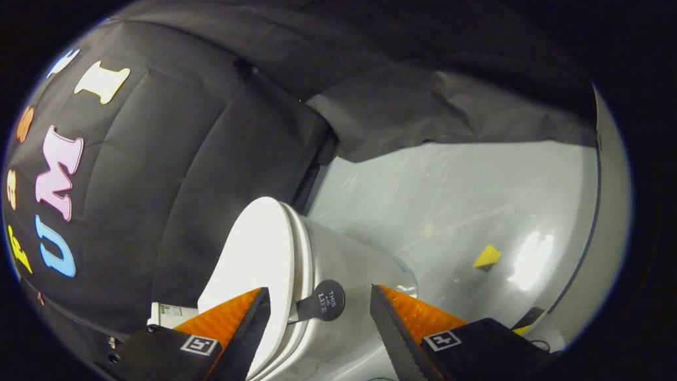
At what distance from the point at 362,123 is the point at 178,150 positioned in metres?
0.67

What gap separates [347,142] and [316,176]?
0.24 meters

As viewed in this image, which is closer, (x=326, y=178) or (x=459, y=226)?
(x=459, y=226)

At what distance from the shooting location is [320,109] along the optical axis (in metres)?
0.85

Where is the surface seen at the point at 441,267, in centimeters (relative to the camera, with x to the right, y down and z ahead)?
(26.4, 21.2, 46.5)

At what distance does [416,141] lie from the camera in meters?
0.69

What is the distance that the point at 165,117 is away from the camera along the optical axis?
0.51m

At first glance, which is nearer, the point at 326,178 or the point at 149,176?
the point at 149,176

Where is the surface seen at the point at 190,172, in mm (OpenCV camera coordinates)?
(-496, -82, 610)

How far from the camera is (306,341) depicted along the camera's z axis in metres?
0.18

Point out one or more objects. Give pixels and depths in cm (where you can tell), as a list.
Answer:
- white box (173, 314): 35.9 cm
- glossy grey floor (453, 198): 52.6 cm
- small yellow marker (487, 256): 37.8 cm
- white toilet (347, 271)

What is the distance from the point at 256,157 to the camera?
2.509 feet

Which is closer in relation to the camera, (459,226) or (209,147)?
(459,226)

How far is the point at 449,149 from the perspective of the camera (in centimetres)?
59.0

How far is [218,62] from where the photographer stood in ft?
1.90

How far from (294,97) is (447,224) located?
0.79 meters

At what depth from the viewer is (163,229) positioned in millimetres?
580

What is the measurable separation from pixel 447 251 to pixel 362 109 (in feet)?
1.99
